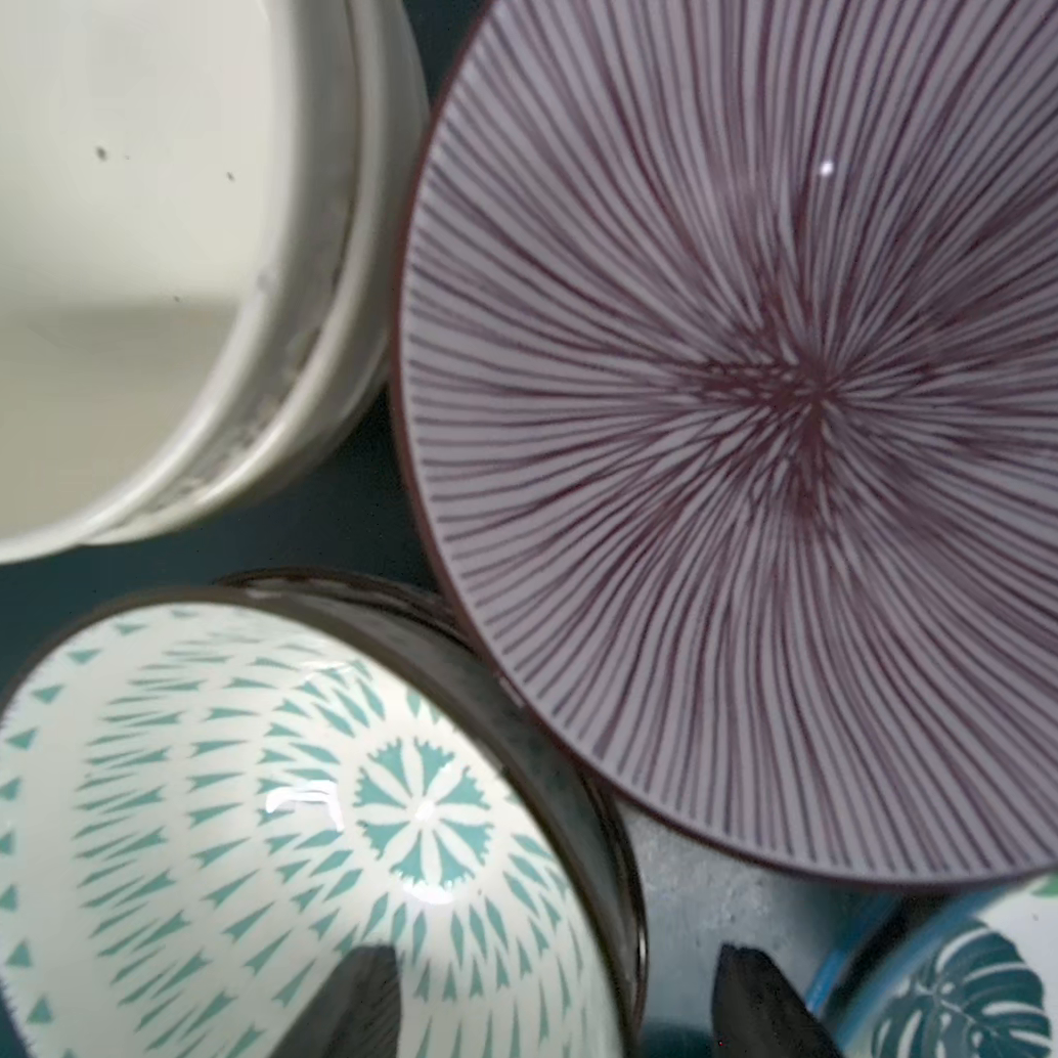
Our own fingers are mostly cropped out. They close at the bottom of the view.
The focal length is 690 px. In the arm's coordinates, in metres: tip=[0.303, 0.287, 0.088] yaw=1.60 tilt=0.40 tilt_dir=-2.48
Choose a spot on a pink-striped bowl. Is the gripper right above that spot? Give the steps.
Pink-striped bowl: at (918, 424)
Spot straight below the gripper: (621, 790)
Offset right in the image: about 0.048 m
Offset up in the image: about 0.076 m
Image right, in the arm's axes = (cos(yaw), sin(yaw)) = (cos(1.60), sin(1.60)) = (-0.029, 1.000)
Image up, in the arm's axes = (-sin(yaw), cos(yaw)) = (-1.000, -0.029)
Move = offset right * image right + offset up * image up = 0.048 * (-0.029, 1.000) + 0.076 * (-1.000, -0.029) = (-0.077, 0.046) m
New position = tip + move = (0.303, 0.287) + (-0.077, 0.046) = (0.226, 0.333) m
Distance to move = sqrt((-0.077)^2 + 0.046^2) = 0.090 m
Lined up (within 0.02 m)? 0.090 >= 0.02, so no
